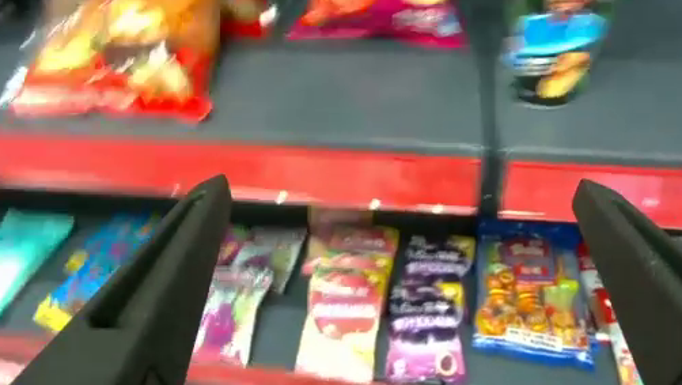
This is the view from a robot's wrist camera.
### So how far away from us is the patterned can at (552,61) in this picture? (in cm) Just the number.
31.4

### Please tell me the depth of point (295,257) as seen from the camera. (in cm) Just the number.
76.1

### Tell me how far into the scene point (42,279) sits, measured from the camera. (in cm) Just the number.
100.1

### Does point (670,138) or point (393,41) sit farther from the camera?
point (393,41)

